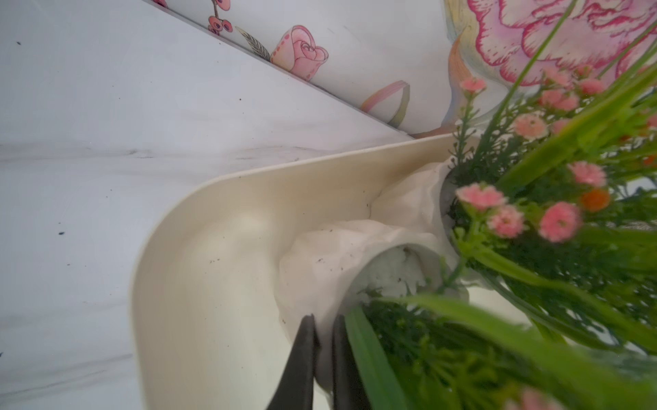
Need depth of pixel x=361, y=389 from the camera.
~60 millimeters

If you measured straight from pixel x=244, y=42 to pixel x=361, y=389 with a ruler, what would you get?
~278 millimeters

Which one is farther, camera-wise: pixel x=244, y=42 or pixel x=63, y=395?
pixel x=244, y=42

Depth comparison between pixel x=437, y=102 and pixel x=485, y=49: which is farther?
pixel x=437, y=102

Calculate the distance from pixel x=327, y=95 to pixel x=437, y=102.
~108 millimeters

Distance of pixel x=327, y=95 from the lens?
~236 millimeters

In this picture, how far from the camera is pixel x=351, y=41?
~197 millimeters

